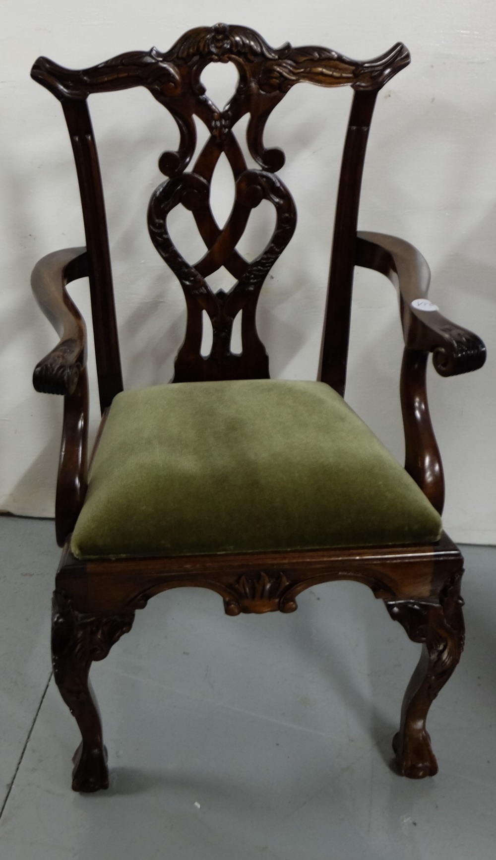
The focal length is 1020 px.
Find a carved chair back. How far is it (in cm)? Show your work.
Location: (197, 186)
Edge pixels: (211, 378), (228, 28)
Size in pixels = √((228 - 211)² + (378 - 28)²) = 350 px
Real size ≈ 57.6 cm
Distance from the camera = focal length × real size / size in pixels = 1020 × 57.6 / 350 = 167.9 cm
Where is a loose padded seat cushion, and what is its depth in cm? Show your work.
Location: (244, 475)
Edge pixels: (92, 472), (412, 480)
Size in pixels = √((412 - 92)² + (480 - 472)²) = 320 px
Real size ≈ 43.9 cm
Distance from the camera = focal length × real size / size in pixels = 1020 × 43.9 / 320 = 139.9 cm
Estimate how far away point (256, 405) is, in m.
1.575
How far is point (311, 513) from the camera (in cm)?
137.4
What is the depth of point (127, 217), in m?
1.965
